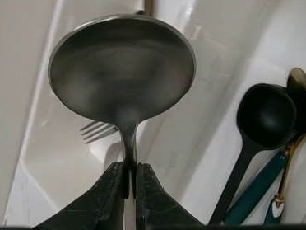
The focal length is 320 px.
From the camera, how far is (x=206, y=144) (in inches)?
11.78

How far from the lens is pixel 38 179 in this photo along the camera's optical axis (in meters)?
0.340

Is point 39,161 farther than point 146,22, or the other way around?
point 39,161

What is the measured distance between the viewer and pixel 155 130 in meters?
0.243

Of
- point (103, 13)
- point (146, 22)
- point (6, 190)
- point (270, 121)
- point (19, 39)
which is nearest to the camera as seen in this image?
point (146, 22)

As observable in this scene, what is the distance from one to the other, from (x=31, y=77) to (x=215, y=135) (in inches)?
12.40

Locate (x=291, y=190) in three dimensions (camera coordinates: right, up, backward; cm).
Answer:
(10.7, -5.9, -24.8)

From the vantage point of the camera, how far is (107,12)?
33.2 cm

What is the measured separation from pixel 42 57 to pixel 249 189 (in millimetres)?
356

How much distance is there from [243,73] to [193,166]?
9.8 centimetres

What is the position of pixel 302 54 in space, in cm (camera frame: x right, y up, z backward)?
(11.0, 4.4, -24.4)

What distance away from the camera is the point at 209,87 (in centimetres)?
26.9

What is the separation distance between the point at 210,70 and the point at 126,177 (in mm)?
139

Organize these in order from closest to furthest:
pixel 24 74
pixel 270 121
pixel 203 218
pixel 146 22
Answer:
pixel 146 22
pixel 270 121
pixel 203 218
pixel 24 74

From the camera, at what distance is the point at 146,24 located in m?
0.110

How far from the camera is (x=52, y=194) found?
32.7cm

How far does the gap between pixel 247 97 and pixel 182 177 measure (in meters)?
0.112

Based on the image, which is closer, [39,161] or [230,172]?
[230,172]

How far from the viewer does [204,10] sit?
0.680 ft

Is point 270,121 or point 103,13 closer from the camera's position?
point 270,121

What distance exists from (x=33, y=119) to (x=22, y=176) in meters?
0.252

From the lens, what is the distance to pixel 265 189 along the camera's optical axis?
253mm

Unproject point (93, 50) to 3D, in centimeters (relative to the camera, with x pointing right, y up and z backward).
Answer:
(-2.0, 2.2, -11.0)
